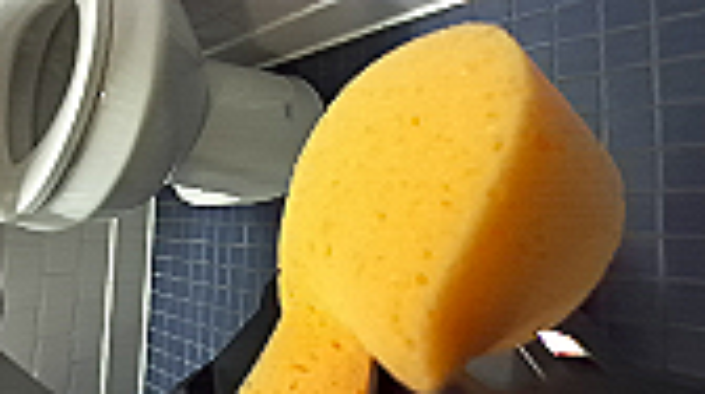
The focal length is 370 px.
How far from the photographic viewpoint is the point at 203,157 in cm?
59.9

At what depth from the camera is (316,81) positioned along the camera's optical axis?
2.478 feet

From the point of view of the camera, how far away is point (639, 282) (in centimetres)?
43.6

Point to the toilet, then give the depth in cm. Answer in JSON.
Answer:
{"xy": [111, 111], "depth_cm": 37.3}

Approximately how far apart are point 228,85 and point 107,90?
0.840 ft

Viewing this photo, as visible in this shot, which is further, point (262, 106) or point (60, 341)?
point (60, 341)

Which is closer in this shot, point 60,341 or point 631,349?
point 631,349

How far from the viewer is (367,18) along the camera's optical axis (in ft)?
2.182

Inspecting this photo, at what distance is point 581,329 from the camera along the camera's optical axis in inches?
11.28

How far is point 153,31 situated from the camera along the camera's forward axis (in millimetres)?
366

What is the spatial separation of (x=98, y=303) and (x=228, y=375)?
2.385 feet

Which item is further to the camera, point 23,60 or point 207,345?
point 207,345

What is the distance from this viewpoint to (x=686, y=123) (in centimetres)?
41.9

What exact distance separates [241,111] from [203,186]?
0.161m

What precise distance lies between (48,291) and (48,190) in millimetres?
690

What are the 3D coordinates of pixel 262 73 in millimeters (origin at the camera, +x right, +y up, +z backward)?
(-148, 234, -674)

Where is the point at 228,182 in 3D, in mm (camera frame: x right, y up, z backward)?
(-207, 33, -666)

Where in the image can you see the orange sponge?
(451, 199)

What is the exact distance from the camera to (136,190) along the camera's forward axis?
1.583 ft
